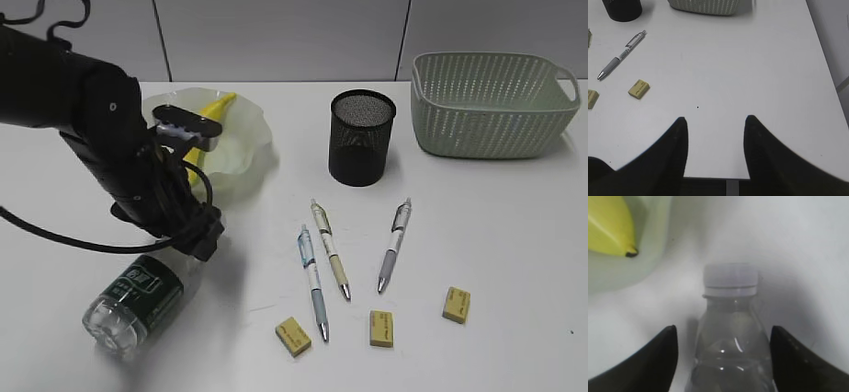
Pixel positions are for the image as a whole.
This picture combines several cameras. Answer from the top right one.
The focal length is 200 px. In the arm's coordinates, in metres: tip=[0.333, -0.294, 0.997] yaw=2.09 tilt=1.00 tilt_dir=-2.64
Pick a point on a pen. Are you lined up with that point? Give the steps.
Pen: pixel (622, 55)
Where the gripper would land if lowered straight down: (711, 184)
Offset right in the picture: about -0.171 m
Offset up in the picture: about 0.228 m
Picture right, in the arm's axes = (cos(yaw), sin(yaw)) = (cos(2.09), sin(2.09)) = (-0.496, 0.868)
Picture up, in the arm's axes = (-sin(yaw), cos(yaw)) = (-0.868, -0.496)
Move = offset right * picture right + offset up * picture up = -0.171 * (-0.496, 0.868) + 0.228 * (-0.868, -0.496) = (-0.113, -0.262) m
New position = tip + move = (0.333, -0.294) + (-0.113, -0.262) = (0.220, -0.556) m
Length of the move = sqrt((-0.113)^2 + (-0.262)^2) = 0.285 m
Lined up (within 0.02 m)? 0.285 >= 0.02, so no
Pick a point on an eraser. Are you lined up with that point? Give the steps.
Eraser: pixel (639, 89)
Where the gripper would land if lowered straight down: (711, 184)
Offset right in the picture: about -0.126 m
Offset up in the picture: about 0.150 m
Picture right, in the arm's axes = (cos(yaw), sin(yaw)) = (cos(2.09), sin(2.09)) = (-0.496, 0.868)
Picture up, in the arm's axes = (-sin(yaw), cos(yaw)) = (-0.868, -0.496)
Move = offset right * picture right + offset up * picture up = -0.126 * (-0.496, 0.868) + 0.150 * (-0.868, -0.496) = (-0.068, -0.184) m
New position = tip + move = (0.333, -0.294) + (-0.068, -0.184) = (0.265, -0.478) m
Length of the move = sqrt((-0.068)^2 + (-0.184)^2) = 0.196 m
Lined up (within 0.02 m)? 0.196 >= 0.02, so no
